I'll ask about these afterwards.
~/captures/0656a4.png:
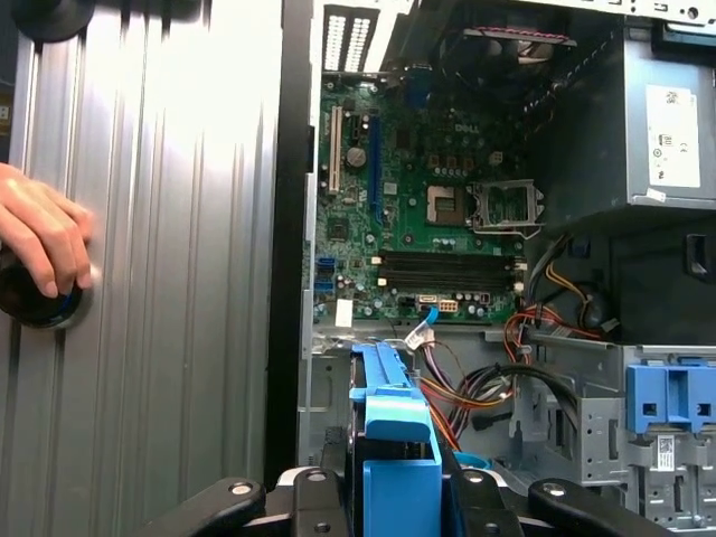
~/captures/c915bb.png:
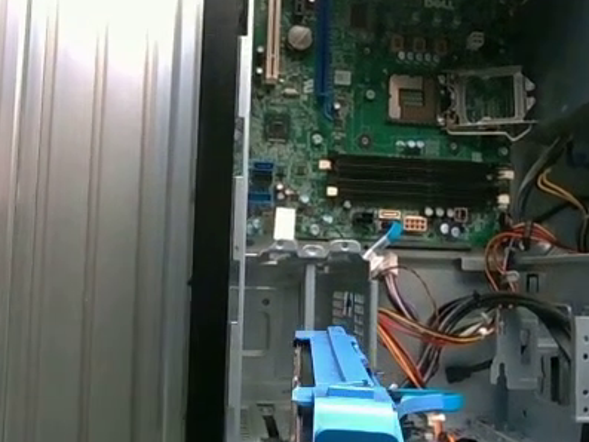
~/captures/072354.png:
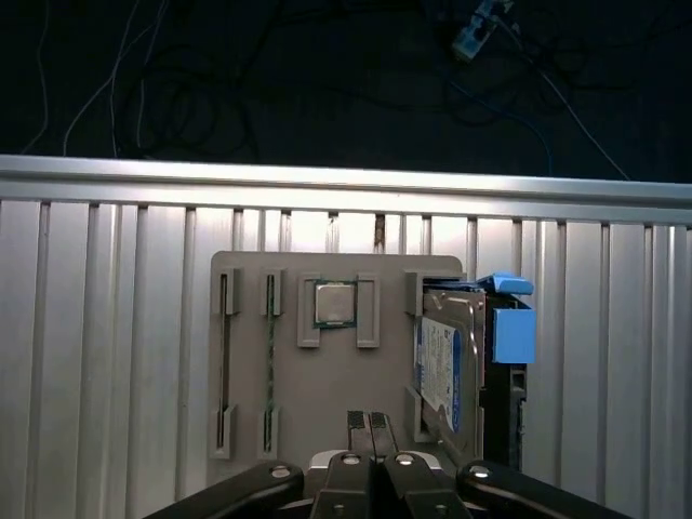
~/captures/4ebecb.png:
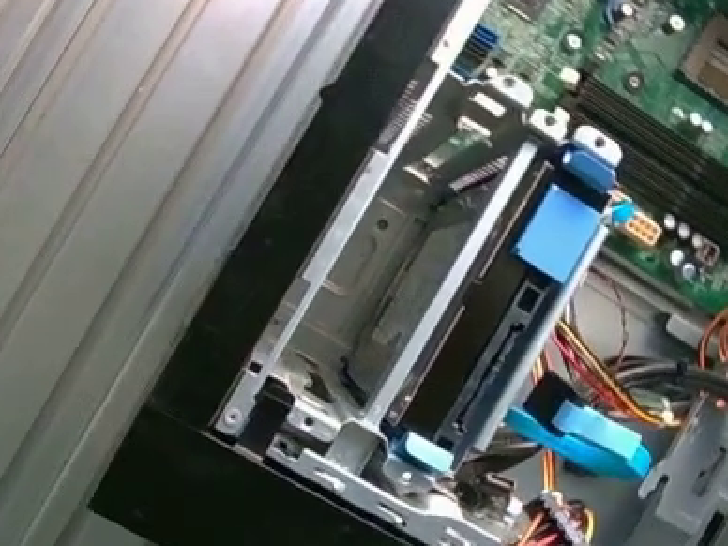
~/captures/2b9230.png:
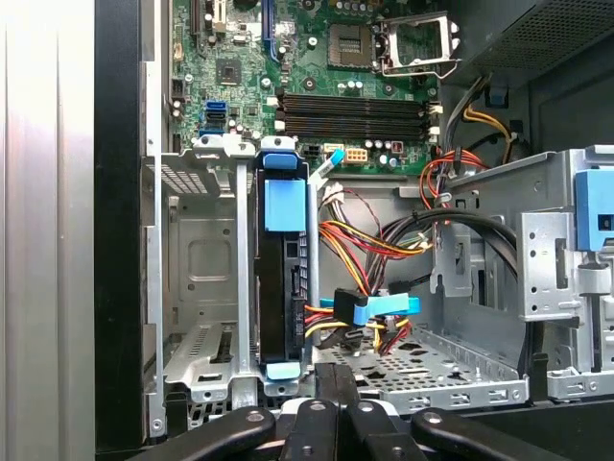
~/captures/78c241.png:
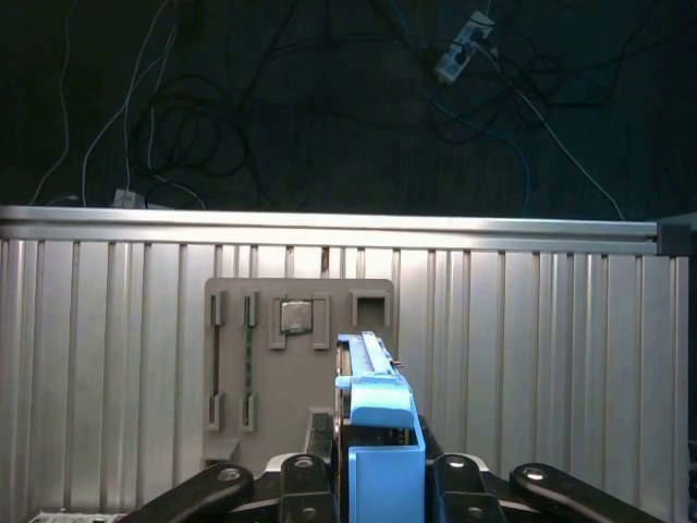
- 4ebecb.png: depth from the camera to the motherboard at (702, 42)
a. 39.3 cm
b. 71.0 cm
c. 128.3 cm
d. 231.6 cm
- a. 39.3 cm
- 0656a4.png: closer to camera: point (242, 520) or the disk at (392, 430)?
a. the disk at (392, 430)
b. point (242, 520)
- b. point (242, 520)
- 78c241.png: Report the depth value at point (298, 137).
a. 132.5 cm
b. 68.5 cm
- a. 132.5 cm
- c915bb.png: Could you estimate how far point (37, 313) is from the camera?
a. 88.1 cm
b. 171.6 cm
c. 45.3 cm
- c. 45.3 cm
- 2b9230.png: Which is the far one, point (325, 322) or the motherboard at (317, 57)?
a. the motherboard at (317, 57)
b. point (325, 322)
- a. the motherboard at (317, 57)
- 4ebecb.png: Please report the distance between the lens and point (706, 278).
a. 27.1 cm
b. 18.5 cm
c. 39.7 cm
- c. 39.7 cm
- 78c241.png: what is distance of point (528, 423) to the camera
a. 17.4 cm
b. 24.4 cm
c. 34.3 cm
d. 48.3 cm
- d. 48.3 cm
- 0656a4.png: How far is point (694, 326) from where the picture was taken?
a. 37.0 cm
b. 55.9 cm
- a. 37.0 cm
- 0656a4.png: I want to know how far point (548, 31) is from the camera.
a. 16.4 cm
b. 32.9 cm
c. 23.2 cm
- b. 32.9 cm
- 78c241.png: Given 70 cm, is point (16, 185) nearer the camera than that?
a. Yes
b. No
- b. No
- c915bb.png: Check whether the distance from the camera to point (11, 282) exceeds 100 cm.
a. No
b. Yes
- a. No
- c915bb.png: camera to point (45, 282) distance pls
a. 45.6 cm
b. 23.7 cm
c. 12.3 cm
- a. 45.6 cm
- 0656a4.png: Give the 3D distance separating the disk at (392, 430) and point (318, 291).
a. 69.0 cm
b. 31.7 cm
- b. 31.7 cm
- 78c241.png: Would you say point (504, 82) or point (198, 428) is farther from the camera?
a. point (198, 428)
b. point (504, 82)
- b. point (504, 82)
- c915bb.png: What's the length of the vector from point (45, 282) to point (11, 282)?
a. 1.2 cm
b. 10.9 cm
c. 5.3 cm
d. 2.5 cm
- d. 2.5 cm
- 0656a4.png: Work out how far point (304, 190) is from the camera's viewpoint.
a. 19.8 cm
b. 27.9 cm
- b. 27.9 cm
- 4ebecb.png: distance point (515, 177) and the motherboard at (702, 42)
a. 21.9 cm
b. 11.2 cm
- a. 21.9 cm
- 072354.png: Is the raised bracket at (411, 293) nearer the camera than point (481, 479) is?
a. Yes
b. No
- b. No
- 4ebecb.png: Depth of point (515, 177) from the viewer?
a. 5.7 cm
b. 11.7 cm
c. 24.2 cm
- c. 24.2 cm
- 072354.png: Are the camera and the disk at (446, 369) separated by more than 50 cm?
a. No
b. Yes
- a. No
